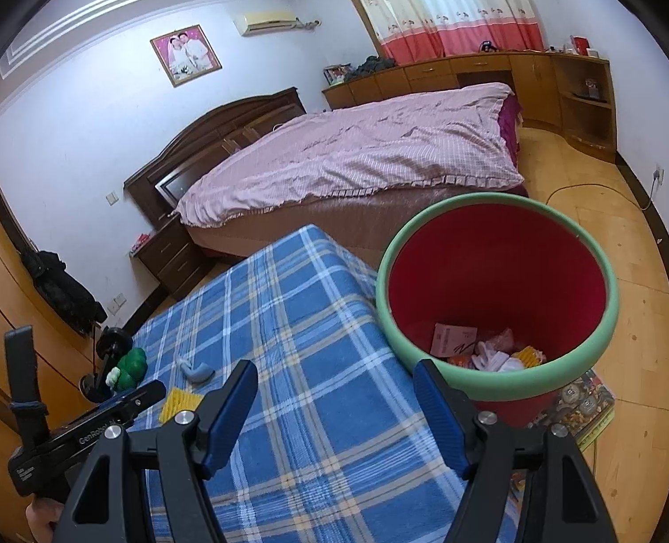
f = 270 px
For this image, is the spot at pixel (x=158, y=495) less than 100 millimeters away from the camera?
nope
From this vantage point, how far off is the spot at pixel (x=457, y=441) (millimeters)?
about 64 millimeters
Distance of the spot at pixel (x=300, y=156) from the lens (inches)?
about 52.7 inches
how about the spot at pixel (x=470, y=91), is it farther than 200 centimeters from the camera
nope
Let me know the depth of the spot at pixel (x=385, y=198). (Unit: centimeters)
about 70.4 centimeters
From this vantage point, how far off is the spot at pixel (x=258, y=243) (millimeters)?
about 1268 millimeters
